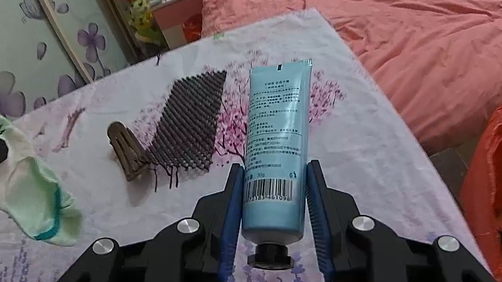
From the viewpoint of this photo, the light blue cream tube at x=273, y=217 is 0.095 m away.
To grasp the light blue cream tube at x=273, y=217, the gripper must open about 0.024 m.
